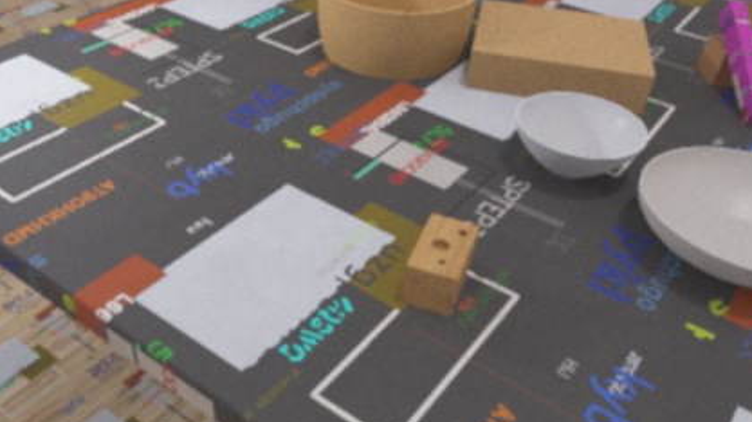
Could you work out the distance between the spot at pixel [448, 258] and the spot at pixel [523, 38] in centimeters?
38.7
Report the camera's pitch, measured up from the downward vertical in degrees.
53
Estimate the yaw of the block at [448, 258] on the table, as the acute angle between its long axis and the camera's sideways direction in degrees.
71
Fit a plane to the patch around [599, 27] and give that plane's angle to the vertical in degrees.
90
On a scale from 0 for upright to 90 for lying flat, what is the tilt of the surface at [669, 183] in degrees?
46
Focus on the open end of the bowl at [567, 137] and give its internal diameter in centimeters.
11.3
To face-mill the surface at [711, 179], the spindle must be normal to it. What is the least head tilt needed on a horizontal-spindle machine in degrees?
47
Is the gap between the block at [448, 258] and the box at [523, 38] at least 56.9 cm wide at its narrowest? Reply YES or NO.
NO
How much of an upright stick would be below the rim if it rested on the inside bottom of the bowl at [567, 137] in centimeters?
4.4
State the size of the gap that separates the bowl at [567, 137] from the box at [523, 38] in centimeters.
6.6
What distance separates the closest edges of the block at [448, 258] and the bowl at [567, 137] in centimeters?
12.6
